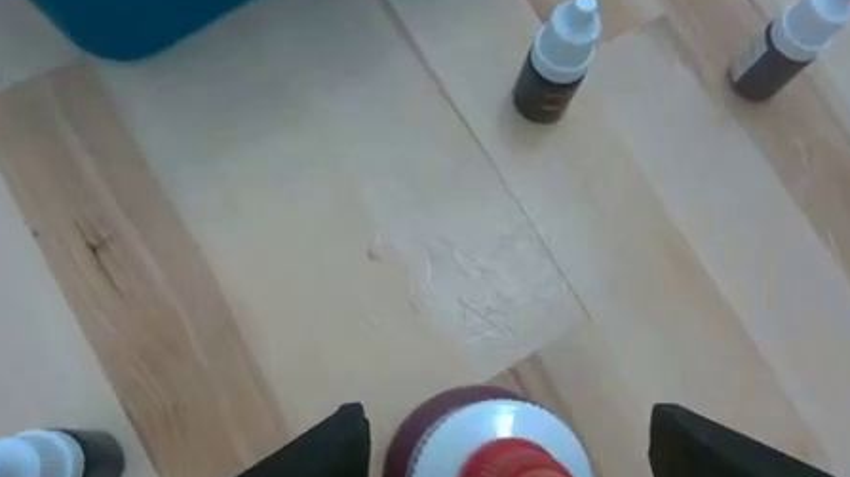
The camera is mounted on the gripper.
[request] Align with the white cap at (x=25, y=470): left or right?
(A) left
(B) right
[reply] A
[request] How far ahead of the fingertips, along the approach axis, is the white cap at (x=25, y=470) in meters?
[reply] 0.014 metres
